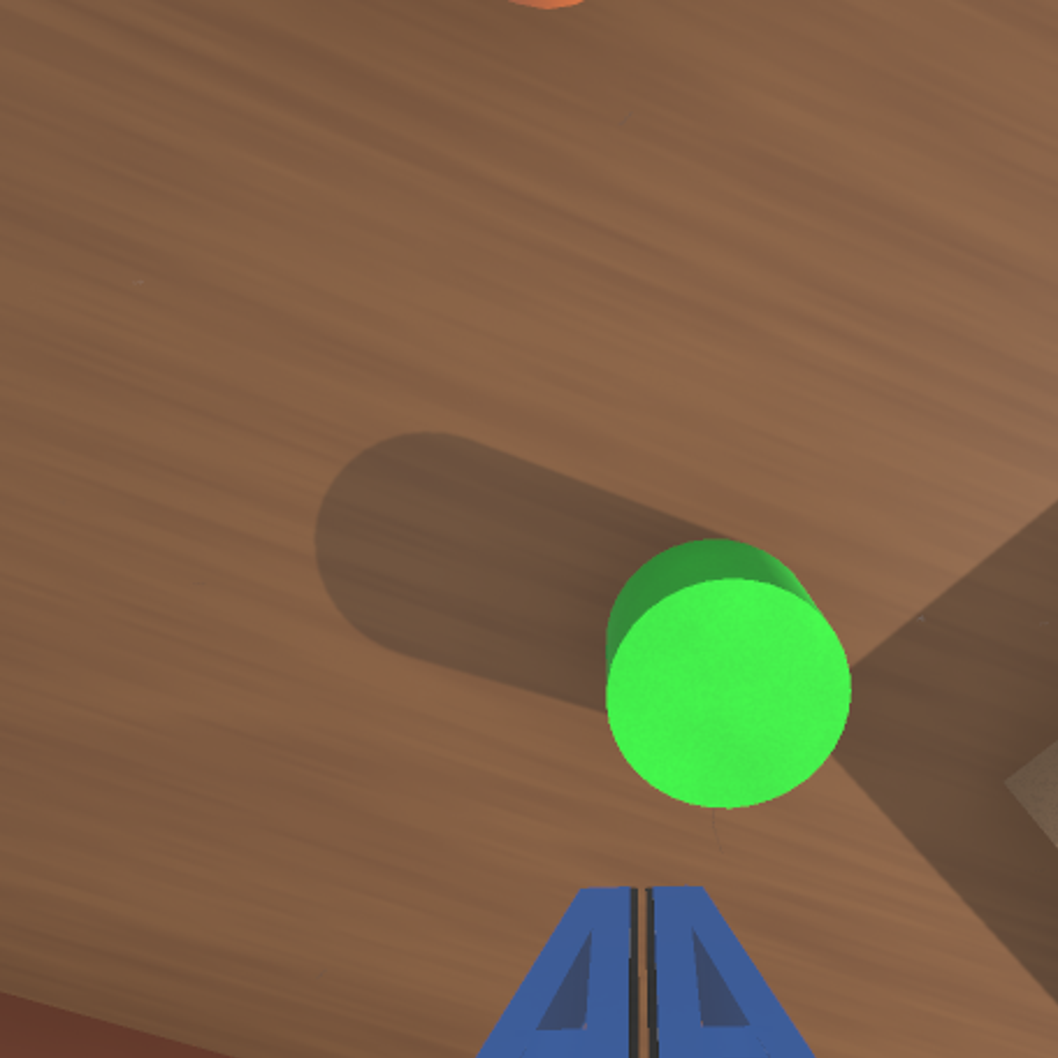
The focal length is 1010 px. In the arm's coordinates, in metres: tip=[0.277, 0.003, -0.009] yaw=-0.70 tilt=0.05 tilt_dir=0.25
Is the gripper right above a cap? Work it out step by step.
Cap: pixel (722, 676)
Going straight down, the gripper lands at: (624, 639)
Gap right in the image ≈ 0.017 m
Gap up in the image ≈ -0.008 m
Image right, in the arm's axes = (cos(yaw), sin(yaw)) = (cos(-0.70), sin(-0.70)) = (0.765, -0.644)
Image up, in the arm's axes = (-sin(yaw), cos(yaw)) = (0.644, 0.765)
Move = gap right × image right + gap up × image up = 0.017 × (0.765, -0.644) + (-0.008) × (0.644, 0.765) = (0.008, -0.017) m
Target = tip + move = (0.277, 0.003) + (0.008, -0.017) = (0.285, -0.014) m
Distance to move = √(0.008² + (-0.017)²) = 0.019 m
Lined up (within 0.02 m)? 0.019 < 0.02, so yes
